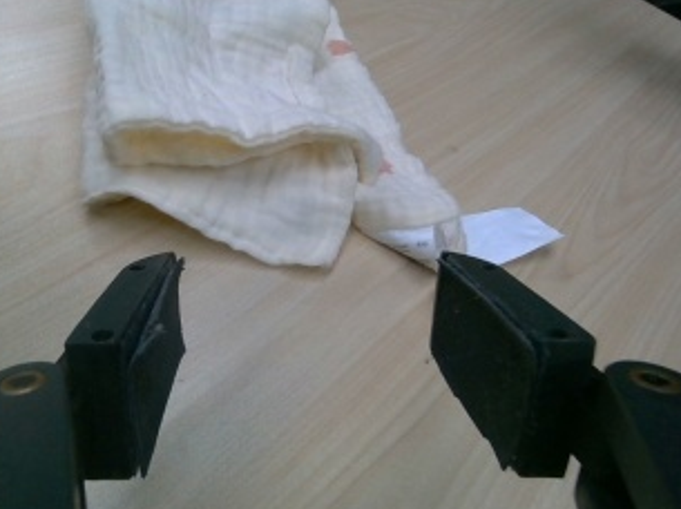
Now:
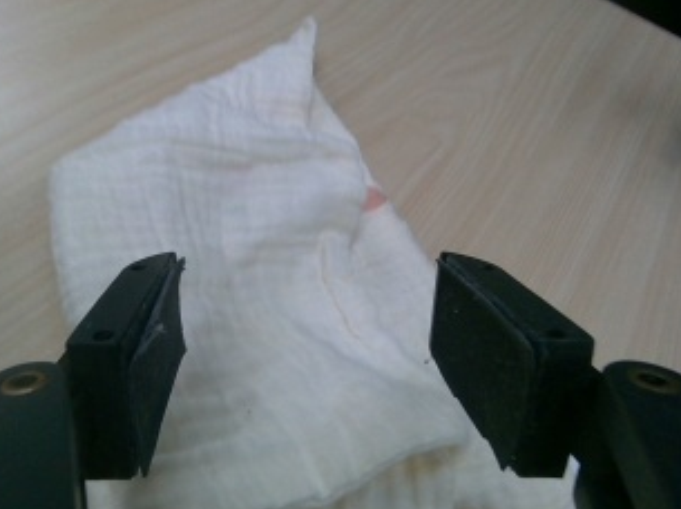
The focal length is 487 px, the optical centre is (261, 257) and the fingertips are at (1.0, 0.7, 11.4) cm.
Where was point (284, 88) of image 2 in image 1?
out of view
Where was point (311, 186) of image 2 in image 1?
[284, 3]
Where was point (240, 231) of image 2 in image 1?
[224, 21]
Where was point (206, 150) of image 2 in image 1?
out of view
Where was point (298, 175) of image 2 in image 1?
out of view
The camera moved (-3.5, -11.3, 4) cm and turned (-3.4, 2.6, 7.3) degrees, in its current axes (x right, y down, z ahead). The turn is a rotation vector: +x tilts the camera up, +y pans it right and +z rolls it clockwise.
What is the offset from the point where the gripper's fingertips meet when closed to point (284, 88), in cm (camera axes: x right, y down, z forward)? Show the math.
Same point in image 1: out of view, so can't triangulate
Depth ≈ 24.6 cm
Right of the camera = (x - centre x) × depth / focal length = (284 - 261) × 24.6 / 487 = 1.2 cm
Down from the camera = (y - centre y) × depth / focal length = (88 - 257) × 24.6 / 487 = -8.5 cm
Offset = (right, down, depth) - fingertips = (1.2, -8.5, 24.6) - (1.0, 0.7, 11.4) = (0.2, -9.2, 13.2) cm
Between the fingers? no
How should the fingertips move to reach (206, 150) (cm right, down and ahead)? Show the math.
Same point in image 1: out of view, so can't triangulate
Depth ≈ 20.7 cm
Right of the camera = (x - centre x) × depth / focal length = (206 - 261) × 20.7 / 487 = -2.3 cm
Down from the camera = (y - centre y) × depth / focal length = (150 - 257) × 20.7 / 487 = -4.5 cm
Offset = (right, down, depth) - fingertips = (-2.3, -4.5, 20.7) - (1.0, 0.7, 11.4) = (-3.3, -5.2, 9.3) cm
Between the fingers? no
